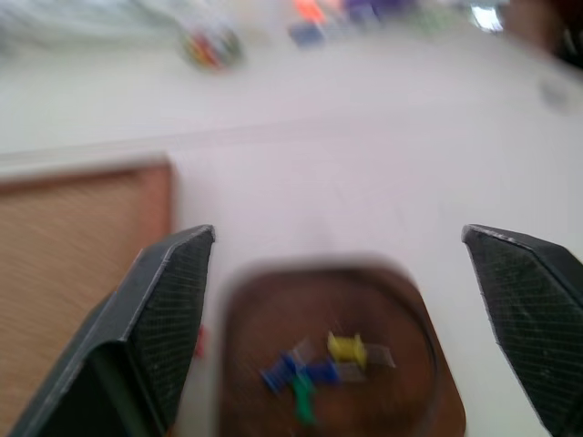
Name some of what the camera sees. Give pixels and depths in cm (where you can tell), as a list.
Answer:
- tray (265, 309)
- pushpins (310, 368): 14.1 cm

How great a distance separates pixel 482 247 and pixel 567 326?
32 millimetres

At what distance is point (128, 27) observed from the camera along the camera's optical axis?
410 millimetres

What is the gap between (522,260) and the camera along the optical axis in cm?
7.6

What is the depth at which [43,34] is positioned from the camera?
0.401m

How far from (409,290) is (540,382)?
0.092 metres

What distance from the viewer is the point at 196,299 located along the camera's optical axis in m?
0.084

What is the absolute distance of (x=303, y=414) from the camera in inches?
5.11

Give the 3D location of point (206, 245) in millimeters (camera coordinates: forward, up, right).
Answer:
(97, -7, -22)

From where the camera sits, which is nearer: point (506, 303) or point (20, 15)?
point (506, 303)

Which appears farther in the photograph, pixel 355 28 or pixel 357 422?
pixel 355 28

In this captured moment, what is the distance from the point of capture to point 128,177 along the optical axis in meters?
0.216

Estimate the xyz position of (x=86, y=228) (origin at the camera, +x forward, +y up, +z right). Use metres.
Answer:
(0.186, -0.005, -0.105)

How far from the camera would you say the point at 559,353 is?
0.213 ft

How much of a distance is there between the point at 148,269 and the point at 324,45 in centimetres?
39.7

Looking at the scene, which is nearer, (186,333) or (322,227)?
(186,333)

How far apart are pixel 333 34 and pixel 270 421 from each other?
0.423 m

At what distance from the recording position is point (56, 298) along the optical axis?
158mm
